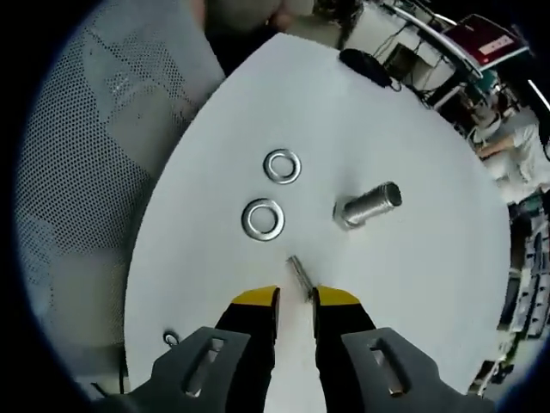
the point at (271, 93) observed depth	19.5 cm
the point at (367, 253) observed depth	16.7 cm
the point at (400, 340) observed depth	4.4 cm
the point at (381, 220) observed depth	17.9 cm
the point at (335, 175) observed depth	18.0 cm
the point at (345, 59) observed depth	24.3 cm
